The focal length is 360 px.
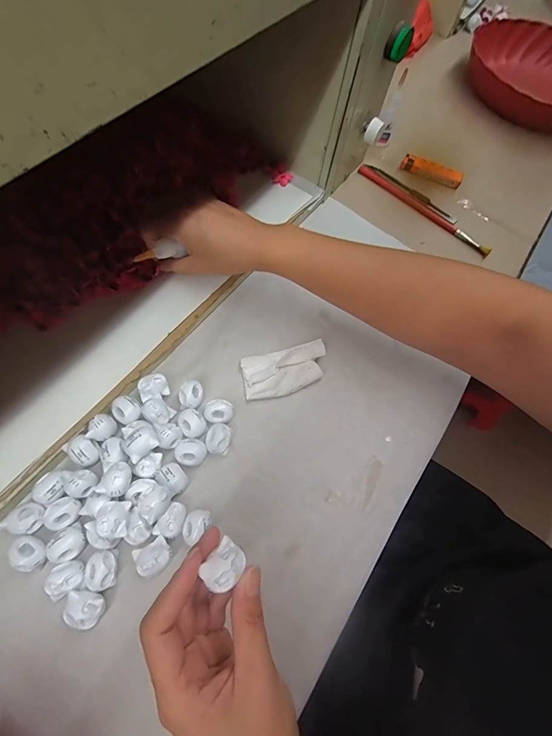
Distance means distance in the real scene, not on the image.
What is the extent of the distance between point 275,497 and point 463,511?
0.782 ft

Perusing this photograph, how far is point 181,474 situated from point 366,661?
20.9 cm

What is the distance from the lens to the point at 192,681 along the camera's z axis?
17.8 cm

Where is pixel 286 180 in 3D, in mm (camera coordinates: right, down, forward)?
(12, -220, 424)

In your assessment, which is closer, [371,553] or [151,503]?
[151,503]

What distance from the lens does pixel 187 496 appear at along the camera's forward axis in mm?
293

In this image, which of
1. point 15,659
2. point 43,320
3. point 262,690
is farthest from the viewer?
point 43,320

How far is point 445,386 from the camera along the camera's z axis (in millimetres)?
355

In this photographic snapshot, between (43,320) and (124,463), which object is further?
(43,320)

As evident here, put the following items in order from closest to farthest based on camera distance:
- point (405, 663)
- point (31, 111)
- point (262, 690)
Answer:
point (31, 111) < point (262, 690) < point (405, 663)

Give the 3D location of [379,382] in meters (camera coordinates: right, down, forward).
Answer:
(0.103, 0.015, 0.358)

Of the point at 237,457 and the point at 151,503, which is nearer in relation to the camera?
the point at 151,503

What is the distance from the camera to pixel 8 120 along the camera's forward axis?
12.5 cm

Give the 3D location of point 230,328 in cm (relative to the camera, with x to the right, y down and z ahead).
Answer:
(-4.6, -4.0, 36.7)

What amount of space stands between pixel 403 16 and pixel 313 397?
35.8 cm

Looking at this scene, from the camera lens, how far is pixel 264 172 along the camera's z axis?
0.428 meters

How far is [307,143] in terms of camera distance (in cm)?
39.6

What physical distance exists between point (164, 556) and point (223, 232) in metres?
0.254

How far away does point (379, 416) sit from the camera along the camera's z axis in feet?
1.115

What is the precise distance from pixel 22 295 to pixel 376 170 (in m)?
0.438

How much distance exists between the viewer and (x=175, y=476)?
0.285 metres

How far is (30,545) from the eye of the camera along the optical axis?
259mm

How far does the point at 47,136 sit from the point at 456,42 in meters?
0.824
